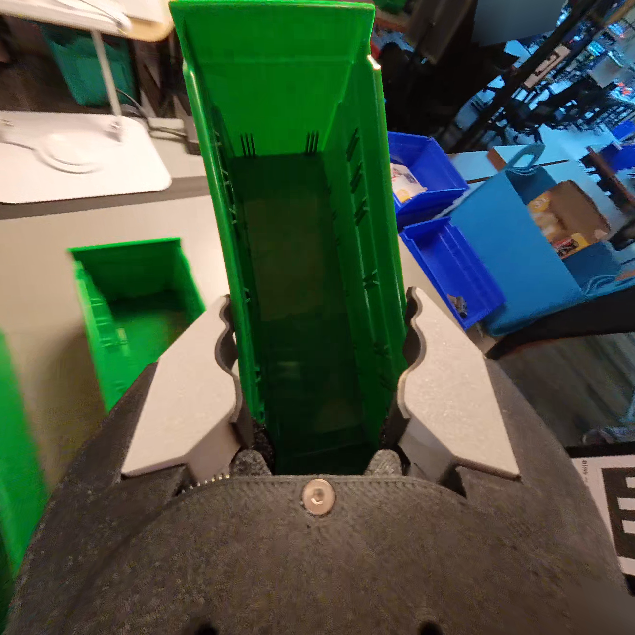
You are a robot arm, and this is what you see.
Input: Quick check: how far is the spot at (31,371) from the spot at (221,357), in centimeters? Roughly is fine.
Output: Estimated: 35cm.
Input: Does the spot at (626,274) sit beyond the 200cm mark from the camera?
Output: No.
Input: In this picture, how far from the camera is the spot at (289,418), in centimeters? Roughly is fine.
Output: Maybe 21cm.
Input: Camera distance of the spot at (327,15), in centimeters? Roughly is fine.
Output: Roughly 14cm from the viewpoint.
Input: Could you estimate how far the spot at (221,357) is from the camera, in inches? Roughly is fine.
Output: Maybe 4in.
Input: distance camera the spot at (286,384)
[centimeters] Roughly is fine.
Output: Somewhere near 21cm.
